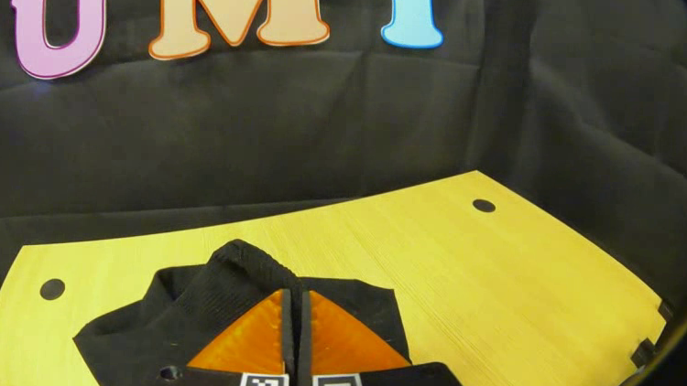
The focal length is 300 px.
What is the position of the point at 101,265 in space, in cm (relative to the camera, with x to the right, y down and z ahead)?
(-36.4, 14.1, 31.9)

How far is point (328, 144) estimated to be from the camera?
589 mm

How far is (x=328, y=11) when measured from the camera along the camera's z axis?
1.464 ft

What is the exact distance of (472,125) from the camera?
0.703 meters

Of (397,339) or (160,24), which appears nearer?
(397,339)

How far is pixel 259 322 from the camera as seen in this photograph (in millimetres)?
109

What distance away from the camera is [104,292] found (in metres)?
0.280

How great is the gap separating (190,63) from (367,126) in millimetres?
384

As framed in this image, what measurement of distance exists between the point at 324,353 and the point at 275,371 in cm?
2.1

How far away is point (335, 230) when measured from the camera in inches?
19.17

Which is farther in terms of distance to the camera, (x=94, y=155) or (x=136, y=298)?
(x=94, y=155)

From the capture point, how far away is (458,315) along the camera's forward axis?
13.09 inches

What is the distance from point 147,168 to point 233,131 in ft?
0.659

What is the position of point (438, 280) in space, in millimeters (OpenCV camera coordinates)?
(141, 145, 392)

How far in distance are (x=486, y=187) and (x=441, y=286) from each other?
1.292ft

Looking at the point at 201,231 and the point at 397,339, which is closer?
the point at 397,339

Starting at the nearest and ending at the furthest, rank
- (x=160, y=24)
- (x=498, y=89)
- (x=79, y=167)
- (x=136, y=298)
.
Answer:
1. (x=136, y=298)
2. (x=160, y=24)
3. (x=79, y=167)
4. (x=498, y=89)

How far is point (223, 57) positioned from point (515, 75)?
75.8cm

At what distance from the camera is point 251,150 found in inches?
21.33

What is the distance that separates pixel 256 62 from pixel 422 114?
38.8 cm

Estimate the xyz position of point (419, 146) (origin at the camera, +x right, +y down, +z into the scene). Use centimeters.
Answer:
(18.7, -12.3, 67.7)

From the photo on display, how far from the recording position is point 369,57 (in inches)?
20.52

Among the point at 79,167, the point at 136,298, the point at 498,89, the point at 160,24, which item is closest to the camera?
the point at 136,298
